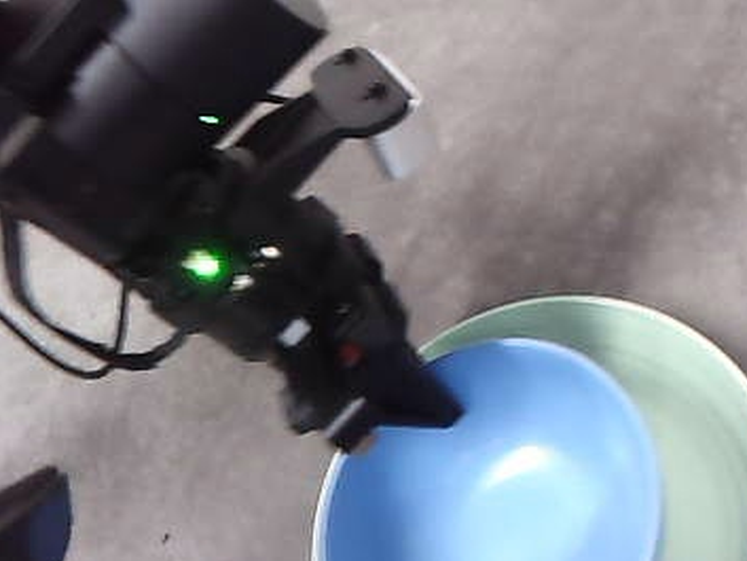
(1) How long is a straight line from the fingertips to the plate at x=709, y=502? (Unit: m)
Solution: 0.295 m
(2) distance left right from fingers to the bowl at x=487, y=523? (Unit: m)
Solution: Right by 0.028 m
(3) Along the direction of approach, how far does the bowl at x=487, y=523 lie ahead of the tips? (Unit: m)
Solution: 0.229 m
(4) Figure out if the end effector must move up or down in its own image frame to point at the bowl at x=487, y=523.
Solution: Down
